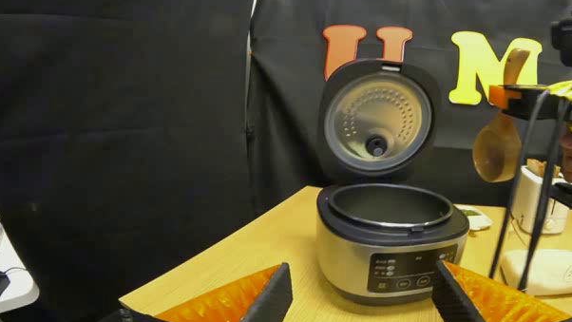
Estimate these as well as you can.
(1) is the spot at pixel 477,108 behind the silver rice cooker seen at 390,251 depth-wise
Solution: yes
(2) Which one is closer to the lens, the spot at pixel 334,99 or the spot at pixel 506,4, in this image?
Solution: spot at pixel 334,99
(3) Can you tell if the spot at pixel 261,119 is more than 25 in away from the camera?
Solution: yes
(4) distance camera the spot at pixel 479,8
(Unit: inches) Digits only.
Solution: 28.6
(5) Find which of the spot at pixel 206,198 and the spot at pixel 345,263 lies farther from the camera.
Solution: spot at pixel 206,198
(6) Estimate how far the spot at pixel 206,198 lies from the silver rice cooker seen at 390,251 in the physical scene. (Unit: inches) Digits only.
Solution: 31.4
